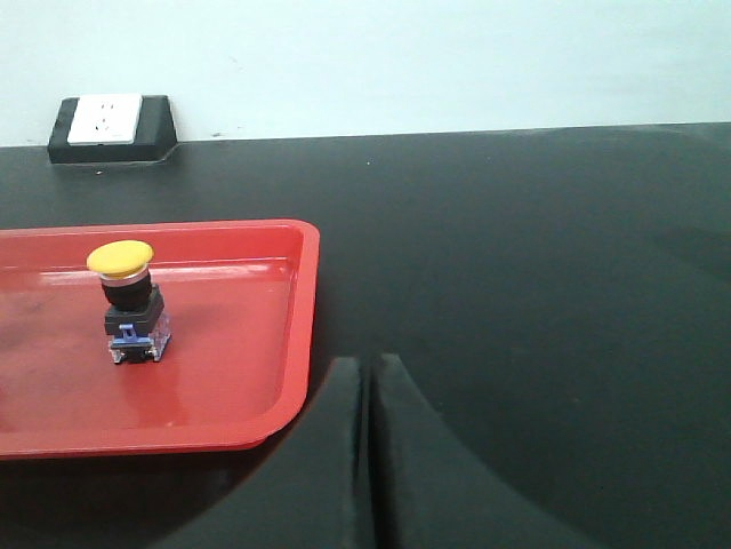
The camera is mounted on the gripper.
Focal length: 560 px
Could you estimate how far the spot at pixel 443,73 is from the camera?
82.8 cm

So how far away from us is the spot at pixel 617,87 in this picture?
84.8 cm

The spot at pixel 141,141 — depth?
76.8 cm

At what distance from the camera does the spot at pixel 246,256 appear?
51.5 cm

